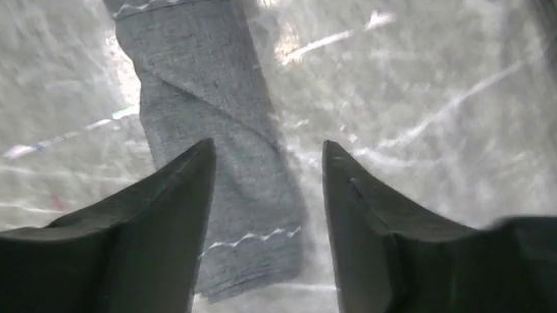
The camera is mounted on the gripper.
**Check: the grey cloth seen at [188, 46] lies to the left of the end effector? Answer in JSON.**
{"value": true}

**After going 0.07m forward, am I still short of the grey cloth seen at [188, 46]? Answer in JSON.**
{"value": true}

